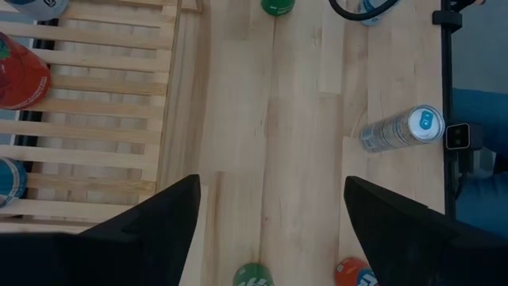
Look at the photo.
Operator: Distance between end-effector fingertips and the blue can at pixel (13,173) (centimetres)? Number only.
Robot: 27.8
Operator: Does the end effector need a leftward or rightward shift to align with the blue-and-silver can at pixel (413,128)?
Robot: right
Operator: depth of the blue-and-silver can at pixel (413,128)
Give it in centimetres. Number only.
Robot: 33.6
Operator: i need the depth for the red can at pixel (25,75)
Give it in centimetres. Number only.
Robot: 23.8
Operator: Compute the x-y correction (end-effector frame, no approach) needed to point the gripper at the red can at pixel (25,75). Give it in centimetres. Number only. Count right and up as positive.
Robot: (-22.6, 3.6)
